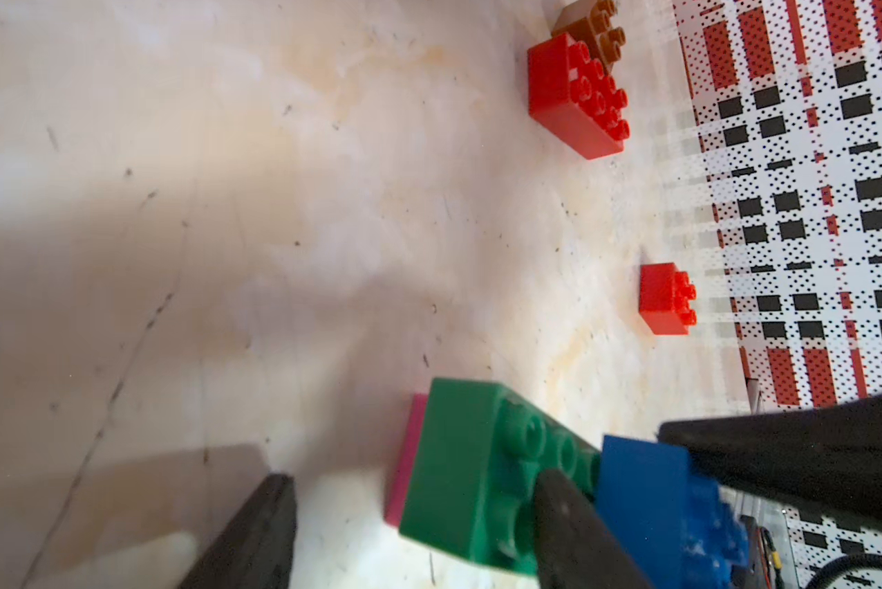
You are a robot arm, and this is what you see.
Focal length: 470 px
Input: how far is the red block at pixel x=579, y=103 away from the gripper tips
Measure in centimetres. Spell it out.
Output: seventeen centimetres
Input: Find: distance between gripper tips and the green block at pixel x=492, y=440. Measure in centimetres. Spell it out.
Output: two centimetres
